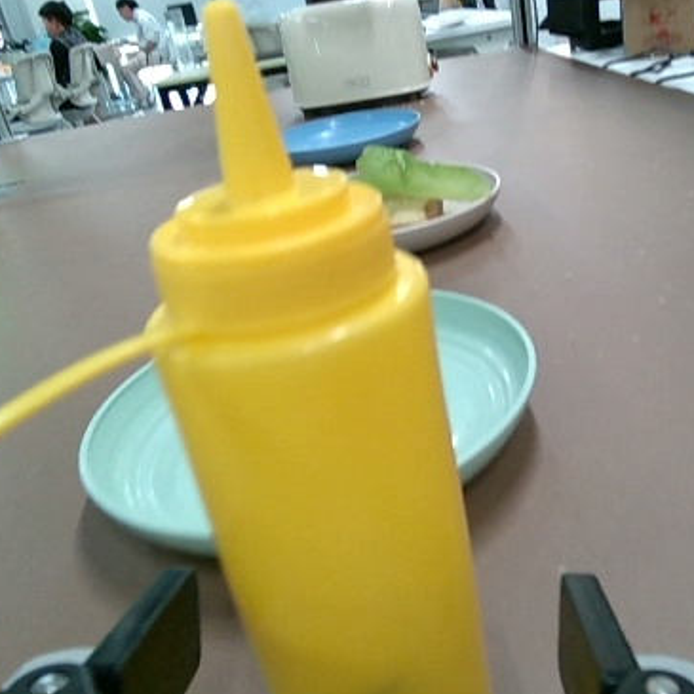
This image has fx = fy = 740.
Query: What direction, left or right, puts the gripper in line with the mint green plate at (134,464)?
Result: left
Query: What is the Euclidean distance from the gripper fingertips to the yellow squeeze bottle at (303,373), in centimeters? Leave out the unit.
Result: 8.2
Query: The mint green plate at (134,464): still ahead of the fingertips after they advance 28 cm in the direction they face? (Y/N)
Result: N
